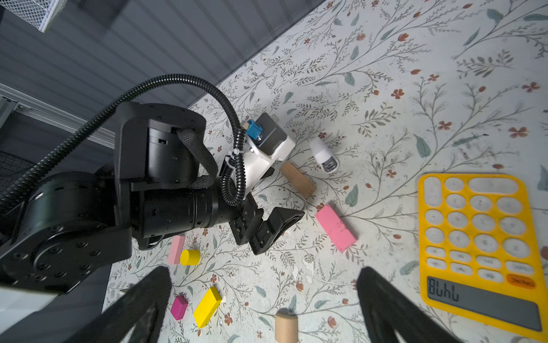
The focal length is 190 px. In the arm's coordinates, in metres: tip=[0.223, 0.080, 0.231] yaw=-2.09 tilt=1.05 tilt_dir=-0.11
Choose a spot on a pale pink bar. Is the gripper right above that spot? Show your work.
Pale pink bar: at (176, 249)
Going straight down, the gripper lands at: (354, 269)
Offset right in the image ≈ -0.393 m
Offset up in the image ≈ 0.041 m
Image right, in the arm's axes = (cos(yaw), sin(yaw)) = (cos(-2.09), sin(-2.09)) = (-0.496, -0.868)
Image up, in the arm's axes = (-sin(yaw), cos(yaw)) = (0.868, -0.496)
Move = offset right · image right + offset up · image up = -0.393 · (-0.496, -0.868) + 0.041 · (0.868, -0.496) = (0.231, 0.321) m
New position = tip + move = (0.223, 0.080) + (0.231, 0.321) = (0.454, 0.401) m
Length of the move = √(0.231² + 0.321²) = 0.395 m
Lined up (within 0.02 m)? 0.395 ≥ 0.02, so no
